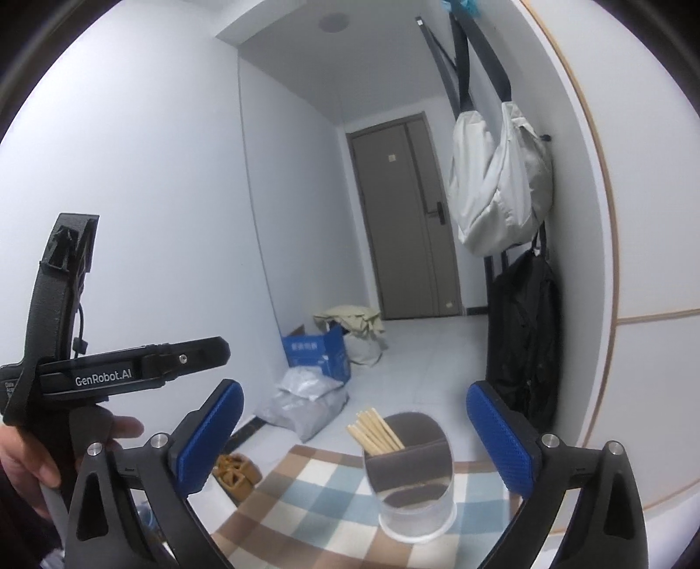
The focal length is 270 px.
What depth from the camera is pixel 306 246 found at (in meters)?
1.895

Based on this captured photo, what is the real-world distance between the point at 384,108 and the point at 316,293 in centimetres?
202.6

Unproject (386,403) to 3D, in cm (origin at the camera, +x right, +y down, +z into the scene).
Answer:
(15.9, 52.9, 136.2)

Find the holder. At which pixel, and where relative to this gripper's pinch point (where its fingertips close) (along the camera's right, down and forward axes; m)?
(410, 477), offset (0.071, 0.192, 0.167)

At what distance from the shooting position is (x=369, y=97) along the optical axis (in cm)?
223.3

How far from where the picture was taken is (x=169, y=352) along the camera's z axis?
113mm

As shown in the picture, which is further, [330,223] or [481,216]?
[330,223]

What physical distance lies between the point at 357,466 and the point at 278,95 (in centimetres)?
236.4

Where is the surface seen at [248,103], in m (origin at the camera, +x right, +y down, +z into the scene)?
(-0.714, -1.332, 1.320)

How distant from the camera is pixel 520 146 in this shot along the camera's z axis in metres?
0.337

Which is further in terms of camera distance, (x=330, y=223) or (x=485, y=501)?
(x=330, y=223)

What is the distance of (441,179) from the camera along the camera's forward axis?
7.366 ft

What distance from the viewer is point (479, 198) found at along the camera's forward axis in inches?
15.16

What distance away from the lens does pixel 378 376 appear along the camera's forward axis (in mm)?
1670

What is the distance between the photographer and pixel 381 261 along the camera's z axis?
2729 millimetres

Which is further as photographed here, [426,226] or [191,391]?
[426,226]

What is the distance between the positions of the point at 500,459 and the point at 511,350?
439 mm

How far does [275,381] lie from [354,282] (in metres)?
1.327
